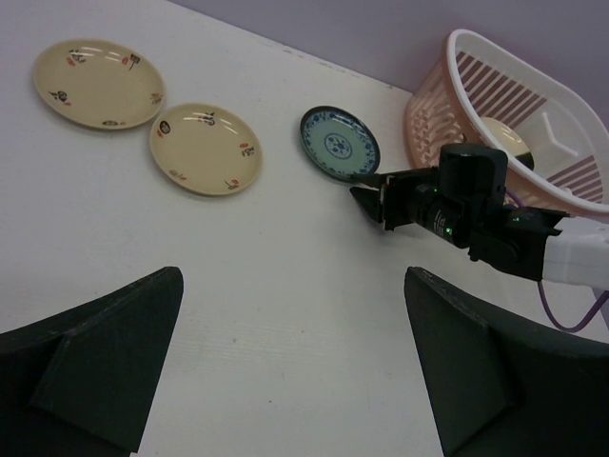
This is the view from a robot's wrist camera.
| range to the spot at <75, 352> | 82 mm. |
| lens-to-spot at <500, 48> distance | 657 mm. |
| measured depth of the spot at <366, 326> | 488 mm. |
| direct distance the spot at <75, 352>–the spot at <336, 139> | 574 mm. |
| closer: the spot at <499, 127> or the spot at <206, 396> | The spot at <206, 396>. |
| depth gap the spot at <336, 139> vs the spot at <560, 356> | 559 mm. |
